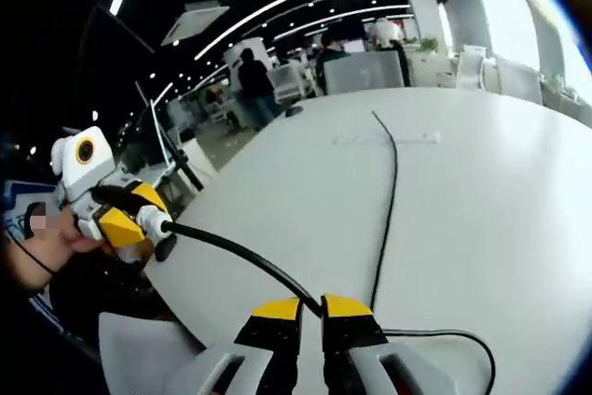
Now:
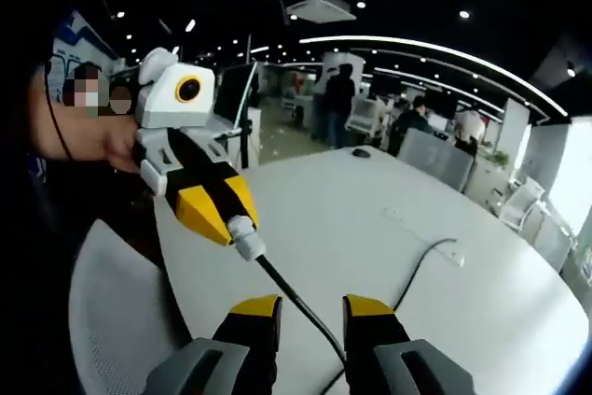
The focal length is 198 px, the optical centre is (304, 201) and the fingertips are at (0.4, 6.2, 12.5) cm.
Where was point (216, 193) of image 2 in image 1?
[125, 204]
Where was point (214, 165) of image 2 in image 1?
[125, 188]
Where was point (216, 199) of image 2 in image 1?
[125, 208]
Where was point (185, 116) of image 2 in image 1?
[95, 171]
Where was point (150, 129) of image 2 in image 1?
[77, 199]
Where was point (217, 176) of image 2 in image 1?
[127, 193]
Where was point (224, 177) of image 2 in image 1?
[131, 191]
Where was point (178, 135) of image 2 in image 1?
[97, 189]
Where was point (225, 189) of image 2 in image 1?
[132, 197]
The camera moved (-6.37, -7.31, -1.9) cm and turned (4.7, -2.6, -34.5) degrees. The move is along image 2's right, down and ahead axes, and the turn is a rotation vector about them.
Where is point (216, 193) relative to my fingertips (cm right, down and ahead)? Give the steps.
In image 1: (125, 204)
Lens distortion: too large to triangulate
Depth ≈ 13.9 cm
Right of the camera ≈ -6.6 cm
Down from the camera ≈ -0.6 cm
Offset = (right, down, depth) − fingertips = (-6.6, -0.6, 13.9) − (0.4, 6.2, 12.5) = (-7.0, -6.8, 1.4) cm
Is that point where the fingertips would close? no
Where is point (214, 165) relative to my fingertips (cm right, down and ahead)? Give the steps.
In image 1: (125, 188)
Lens distortion: too large to triangulate
Depth ≈ 15.0 cm
Right of the camera ≈ -7.4 cm
Down from the camera ≈ -3.0 cm
Offset = (right, down, depth) − fingertips = (-7.4, -3.0, 15.0) − (0.4, 6.2, 12.5) = (-7.8, -9.2, 2.5) cm
Is that point where the fingertips would close? no
